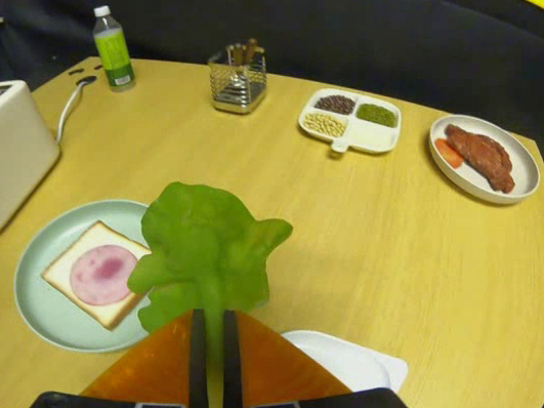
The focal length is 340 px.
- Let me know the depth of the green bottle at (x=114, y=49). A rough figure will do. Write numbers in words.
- Five hundred forty-one millimetres.
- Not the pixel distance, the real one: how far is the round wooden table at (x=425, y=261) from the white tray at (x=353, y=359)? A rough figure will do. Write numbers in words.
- One hundred fifty-three millimetres.
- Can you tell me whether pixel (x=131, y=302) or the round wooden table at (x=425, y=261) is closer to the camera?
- Pixel (x=131, y=302).
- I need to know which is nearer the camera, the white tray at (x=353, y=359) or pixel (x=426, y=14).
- The white tray at (x=353, y=359).
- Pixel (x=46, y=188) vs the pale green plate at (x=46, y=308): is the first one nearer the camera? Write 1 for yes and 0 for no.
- 0
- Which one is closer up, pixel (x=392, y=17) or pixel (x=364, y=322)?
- Pixel (x=364, y=322).
